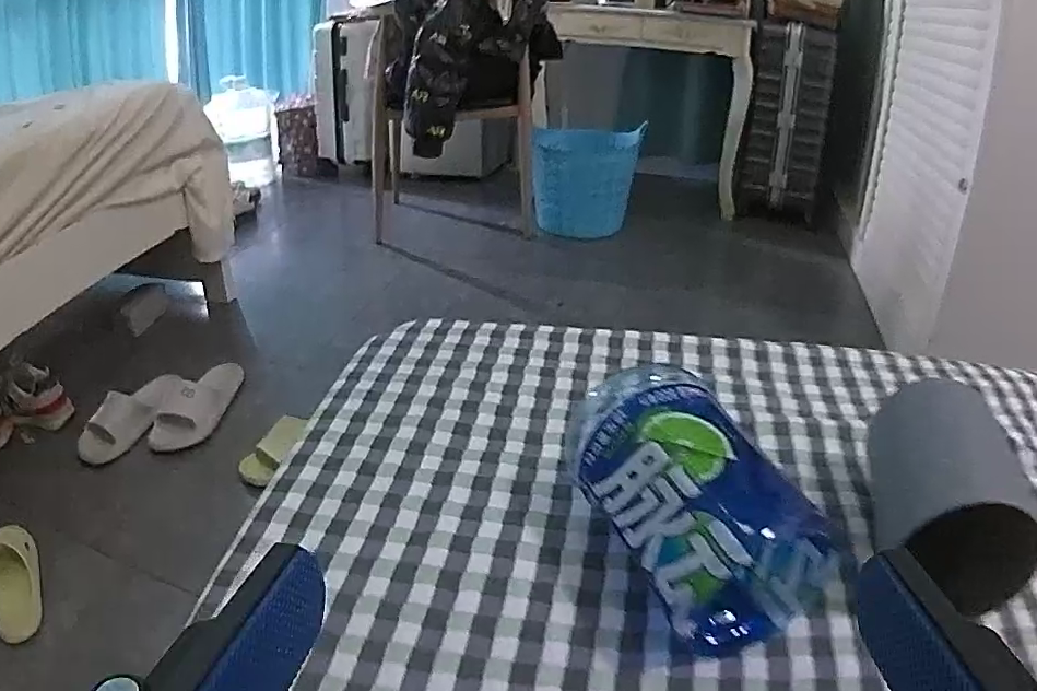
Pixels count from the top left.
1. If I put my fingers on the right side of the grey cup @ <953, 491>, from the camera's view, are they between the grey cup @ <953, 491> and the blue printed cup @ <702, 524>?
no
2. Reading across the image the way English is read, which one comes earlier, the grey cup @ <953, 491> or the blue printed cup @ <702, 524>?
the blue printed cup
